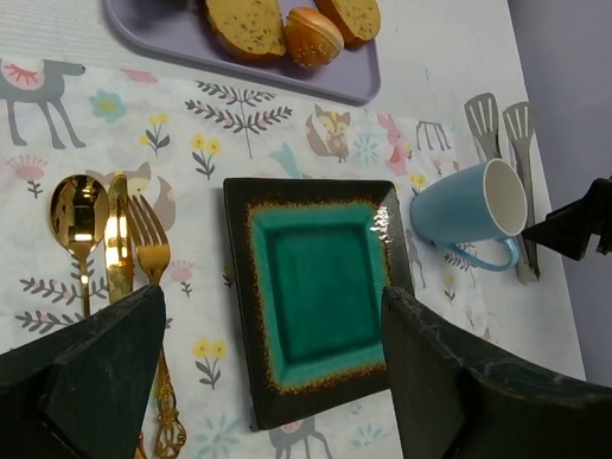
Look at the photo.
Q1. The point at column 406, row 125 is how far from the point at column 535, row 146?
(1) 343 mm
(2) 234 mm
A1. 1

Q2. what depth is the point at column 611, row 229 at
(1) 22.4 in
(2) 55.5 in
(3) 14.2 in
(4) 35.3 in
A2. 1

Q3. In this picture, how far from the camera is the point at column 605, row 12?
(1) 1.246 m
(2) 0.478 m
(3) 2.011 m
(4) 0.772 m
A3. 4

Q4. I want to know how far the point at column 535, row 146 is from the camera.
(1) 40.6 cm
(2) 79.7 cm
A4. 2

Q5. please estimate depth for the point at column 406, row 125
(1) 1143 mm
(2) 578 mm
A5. 2

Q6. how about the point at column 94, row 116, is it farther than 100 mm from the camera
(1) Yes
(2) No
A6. 1

